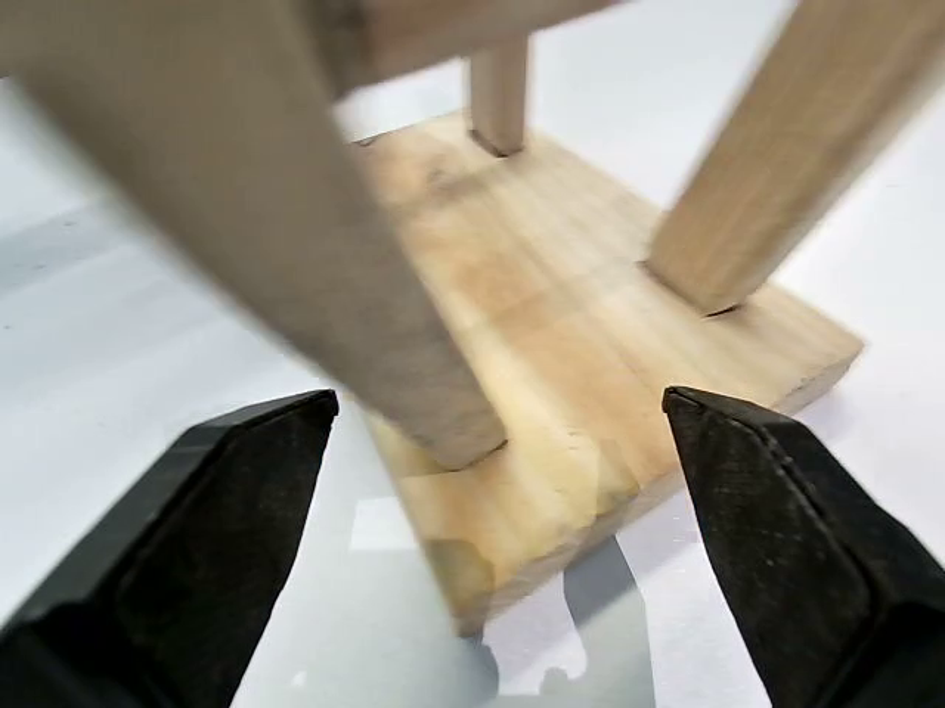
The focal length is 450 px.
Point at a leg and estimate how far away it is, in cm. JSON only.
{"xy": [499, 67], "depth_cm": 19.7}
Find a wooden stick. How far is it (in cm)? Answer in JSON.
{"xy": [851, 65], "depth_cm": 9.5}
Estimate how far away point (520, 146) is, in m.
0.225
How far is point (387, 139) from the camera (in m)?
0.244
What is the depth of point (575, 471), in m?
0.123
